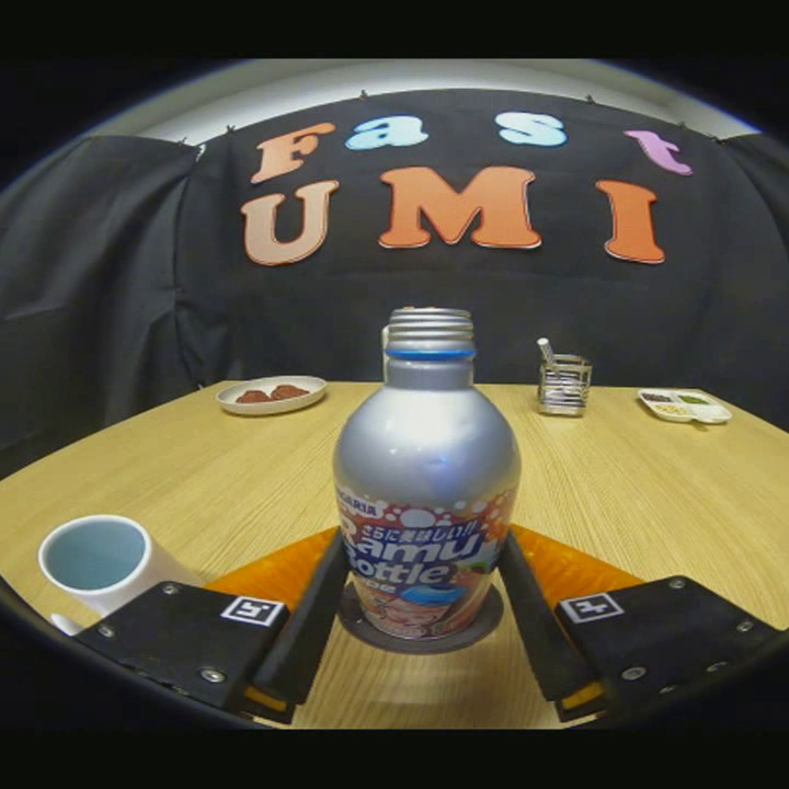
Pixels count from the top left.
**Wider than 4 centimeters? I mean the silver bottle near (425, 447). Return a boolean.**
True

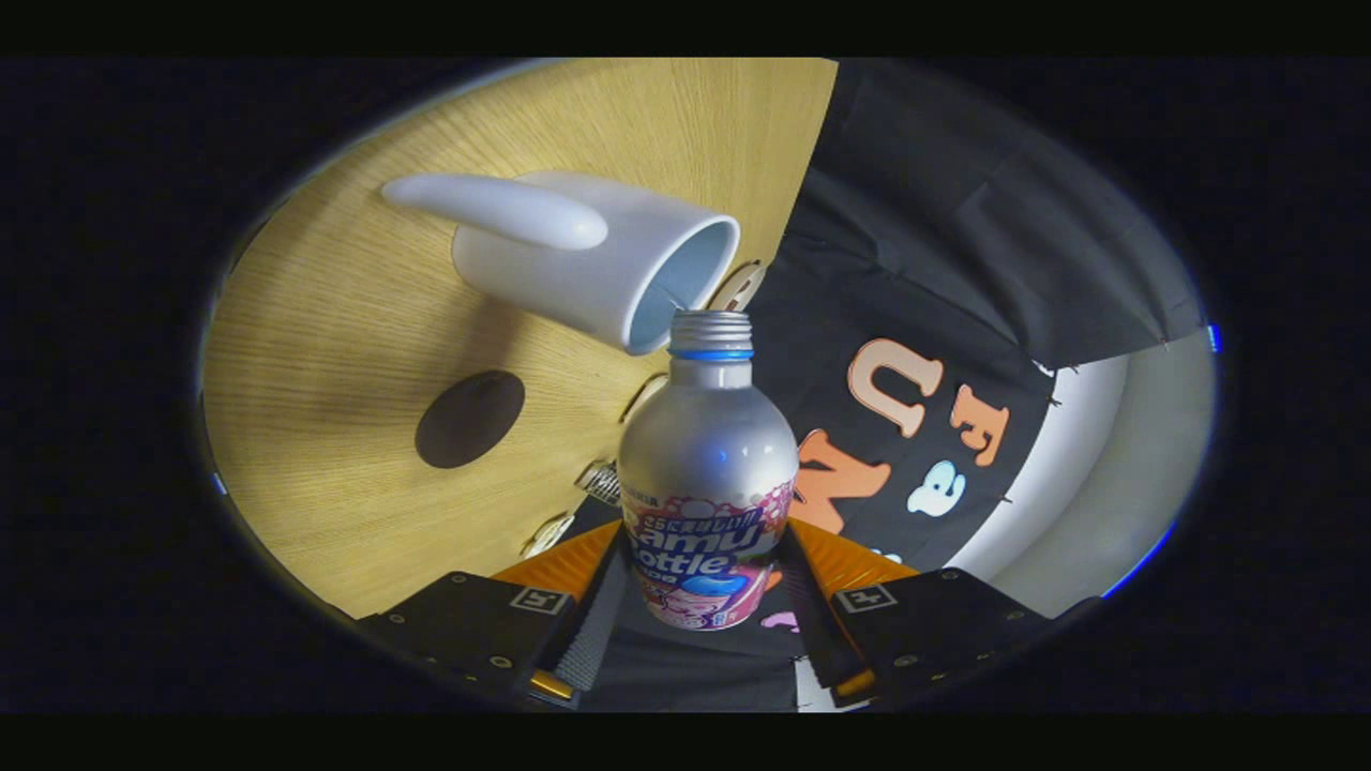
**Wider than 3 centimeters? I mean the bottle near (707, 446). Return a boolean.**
True

